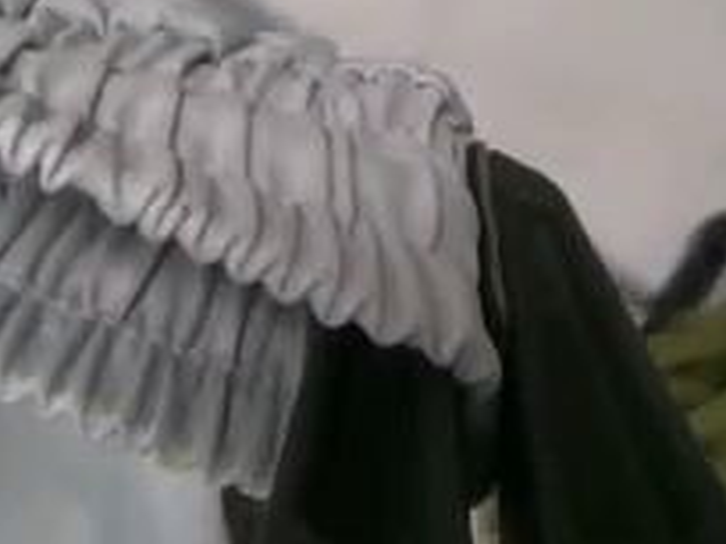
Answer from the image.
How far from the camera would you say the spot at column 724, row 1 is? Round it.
Somewhere near 120 cm.
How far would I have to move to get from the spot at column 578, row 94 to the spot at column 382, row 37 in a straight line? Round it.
About 20 cm, straight-line.
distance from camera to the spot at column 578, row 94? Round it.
Roughly 113 cm.
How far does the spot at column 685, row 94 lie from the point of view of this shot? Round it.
Around 115 cm.
